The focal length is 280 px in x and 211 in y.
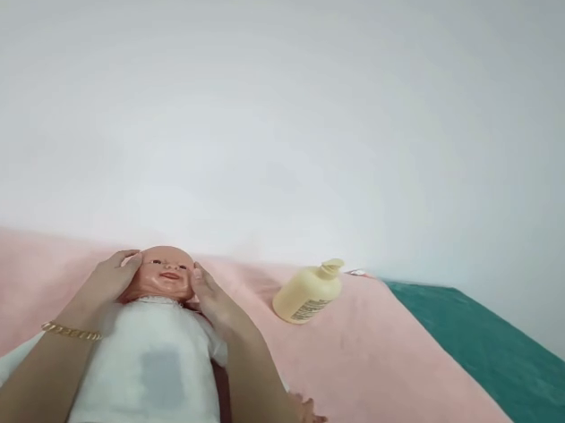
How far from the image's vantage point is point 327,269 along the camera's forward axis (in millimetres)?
466

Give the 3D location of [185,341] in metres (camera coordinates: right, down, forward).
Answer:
(-0.114, 0.201, 0.319)

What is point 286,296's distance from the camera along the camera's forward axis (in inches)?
20.16

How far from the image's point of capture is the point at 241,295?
0.525 metres

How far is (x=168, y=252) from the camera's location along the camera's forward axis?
1.373 ft

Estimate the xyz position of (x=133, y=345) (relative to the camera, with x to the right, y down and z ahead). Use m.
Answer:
(-0.158, 0.191, 0.278)

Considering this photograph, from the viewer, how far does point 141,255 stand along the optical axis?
1.249 ft

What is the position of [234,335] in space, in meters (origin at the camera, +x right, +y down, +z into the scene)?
(-0.056, 0.188, 0.324)

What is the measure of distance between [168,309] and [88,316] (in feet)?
0.344

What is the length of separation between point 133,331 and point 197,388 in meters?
0.100

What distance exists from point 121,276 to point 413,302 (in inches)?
27.67

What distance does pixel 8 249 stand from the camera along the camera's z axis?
1.251ft

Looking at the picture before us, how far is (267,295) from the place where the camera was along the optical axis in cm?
54.9

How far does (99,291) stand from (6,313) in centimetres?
16.4

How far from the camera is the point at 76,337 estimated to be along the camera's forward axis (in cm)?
23.6

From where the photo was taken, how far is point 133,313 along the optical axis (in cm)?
31.2
